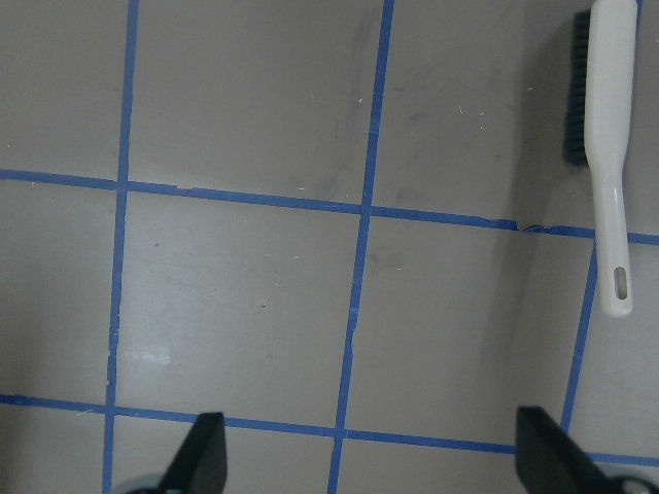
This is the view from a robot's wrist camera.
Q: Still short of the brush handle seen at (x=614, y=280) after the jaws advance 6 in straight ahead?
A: Yes
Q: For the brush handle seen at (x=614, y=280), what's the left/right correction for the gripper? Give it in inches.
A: About 8.8 in right, I think.
